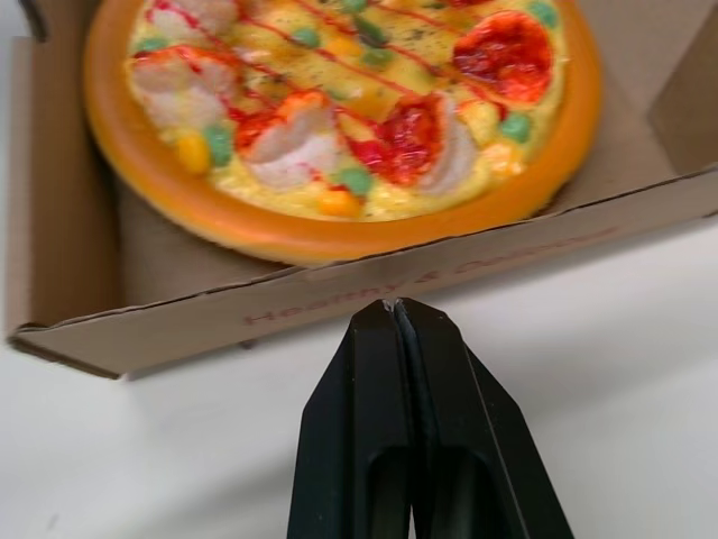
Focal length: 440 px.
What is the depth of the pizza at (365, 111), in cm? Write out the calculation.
True size ≈ 11.9 cm
Edges: (144, 111), (559, 111)
Size in the image = 559 - 144 = 415 px
Depth = focal length · true size / size in the image = 440 · 11.9 / 415 = 12.6 cm
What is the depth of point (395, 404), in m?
0.061
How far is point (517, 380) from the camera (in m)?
0.115
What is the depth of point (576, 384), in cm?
11.5
